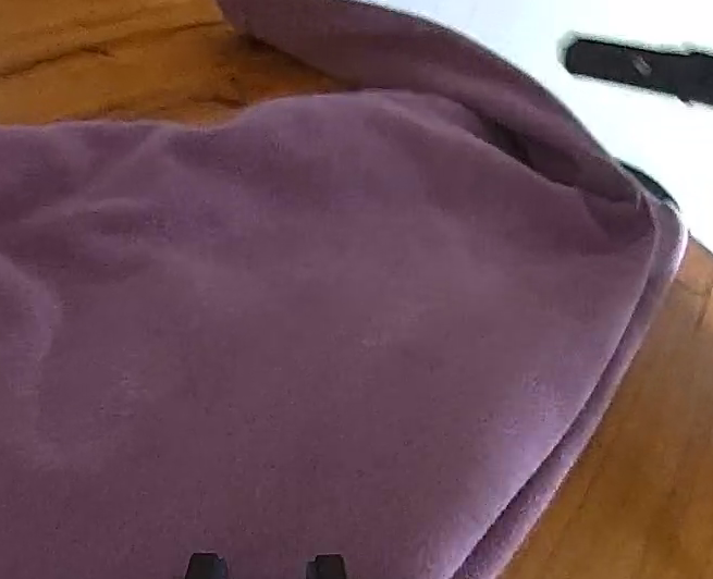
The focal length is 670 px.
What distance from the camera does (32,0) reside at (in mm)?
332

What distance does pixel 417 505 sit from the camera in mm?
145

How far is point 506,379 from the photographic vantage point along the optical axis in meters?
0.184

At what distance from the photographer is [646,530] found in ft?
0.594

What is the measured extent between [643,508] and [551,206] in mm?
117

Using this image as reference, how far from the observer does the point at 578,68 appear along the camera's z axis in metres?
0.264

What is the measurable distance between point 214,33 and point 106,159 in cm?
19.7

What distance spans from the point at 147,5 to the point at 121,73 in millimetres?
102

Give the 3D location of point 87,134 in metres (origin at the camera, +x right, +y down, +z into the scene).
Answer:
(-0.076, -0.047, 0.180)

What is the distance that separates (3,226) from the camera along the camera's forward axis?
156 mm

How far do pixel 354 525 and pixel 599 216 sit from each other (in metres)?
0.178

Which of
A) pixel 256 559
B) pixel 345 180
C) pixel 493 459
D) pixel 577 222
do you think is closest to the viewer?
pixel 256 559

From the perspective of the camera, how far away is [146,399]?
144 mm

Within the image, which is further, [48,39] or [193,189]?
[48,39]

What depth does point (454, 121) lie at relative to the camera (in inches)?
10.95

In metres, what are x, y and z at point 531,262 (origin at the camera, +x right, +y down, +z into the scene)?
(0.061, -0.010, 0.230)

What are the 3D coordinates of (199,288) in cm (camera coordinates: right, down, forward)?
(-4.0, -0.1, 17.1)

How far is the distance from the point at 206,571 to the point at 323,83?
0.895 feet

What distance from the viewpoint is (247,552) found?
0.126 m

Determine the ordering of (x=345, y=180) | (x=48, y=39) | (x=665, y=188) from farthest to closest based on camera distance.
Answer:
(x=665, y=188)
(x=48, y=39)
(x=345, y=180)

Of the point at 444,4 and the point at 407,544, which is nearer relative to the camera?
the point at 407,544

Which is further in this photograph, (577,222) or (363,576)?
(577,222)
